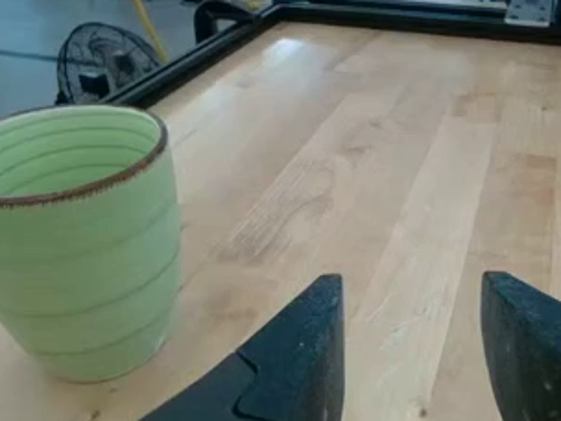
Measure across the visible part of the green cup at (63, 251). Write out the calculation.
Actual size ≈ 12.1 cm
Opposite edges: (40, 109), (85, 381)
Size in the image = √((85 − 40)² + (381 − 109)²) = 276 px
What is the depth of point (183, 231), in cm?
36.9
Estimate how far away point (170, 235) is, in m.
0.25
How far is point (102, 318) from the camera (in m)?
0.24
